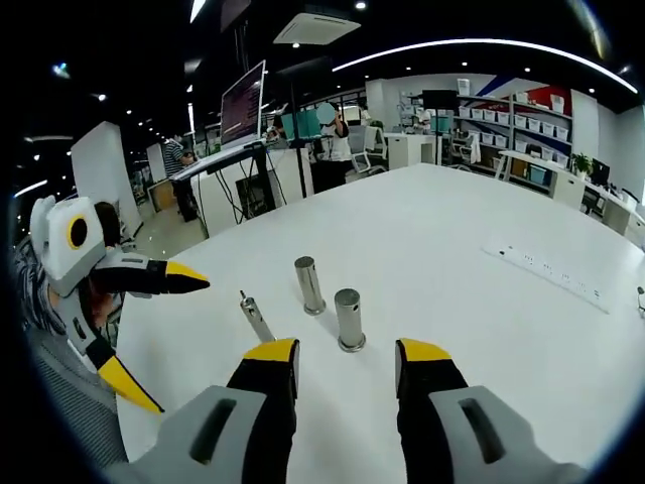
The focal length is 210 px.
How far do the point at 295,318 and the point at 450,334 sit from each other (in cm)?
16.6

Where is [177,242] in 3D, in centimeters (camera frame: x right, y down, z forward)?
(-198.2, -5.2, 214.3)

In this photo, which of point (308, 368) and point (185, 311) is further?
point (185, 311)

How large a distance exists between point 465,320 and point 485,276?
90 millimetres

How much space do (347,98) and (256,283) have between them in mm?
6488

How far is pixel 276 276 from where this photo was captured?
0.290 m

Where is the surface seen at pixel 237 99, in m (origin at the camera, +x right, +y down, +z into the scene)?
(-0.316, -0.472, 0.509)

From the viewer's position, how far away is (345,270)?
288mm

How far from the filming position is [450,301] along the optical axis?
21.5 centimetres

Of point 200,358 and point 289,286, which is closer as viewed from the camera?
point 200,358

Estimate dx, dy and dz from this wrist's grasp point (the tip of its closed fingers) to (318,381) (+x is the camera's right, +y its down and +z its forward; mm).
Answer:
(-19, 55, 32)

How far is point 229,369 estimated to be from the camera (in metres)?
0.167

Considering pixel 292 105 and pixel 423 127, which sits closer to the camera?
pixel 292 105

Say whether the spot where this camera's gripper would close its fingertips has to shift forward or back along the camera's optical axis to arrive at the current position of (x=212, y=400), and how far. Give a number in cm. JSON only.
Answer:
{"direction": "back", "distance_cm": 7.7}

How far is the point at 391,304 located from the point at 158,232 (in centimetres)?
378.8

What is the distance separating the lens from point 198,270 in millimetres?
319

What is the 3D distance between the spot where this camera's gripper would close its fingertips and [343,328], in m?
0.046

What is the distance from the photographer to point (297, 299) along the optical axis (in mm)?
248

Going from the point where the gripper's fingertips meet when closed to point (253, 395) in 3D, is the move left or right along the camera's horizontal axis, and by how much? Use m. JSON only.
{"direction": "left", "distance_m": 0.033}

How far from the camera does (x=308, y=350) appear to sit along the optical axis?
0.615 ft

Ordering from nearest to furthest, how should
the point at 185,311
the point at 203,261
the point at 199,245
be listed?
the point at 185,311
the point at 203,261
the point at 199,245

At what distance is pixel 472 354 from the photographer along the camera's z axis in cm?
15.4

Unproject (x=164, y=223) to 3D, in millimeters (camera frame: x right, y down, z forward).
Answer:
(-3056, -416, 2891)

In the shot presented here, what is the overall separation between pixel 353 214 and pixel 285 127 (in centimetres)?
158.6

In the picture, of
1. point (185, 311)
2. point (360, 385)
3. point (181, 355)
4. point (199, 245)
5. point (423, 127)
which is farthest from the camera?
point (423, 127)

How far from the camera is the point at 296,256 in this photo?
1.077 ft

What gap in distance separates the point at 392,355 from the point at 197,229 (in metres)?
2.967
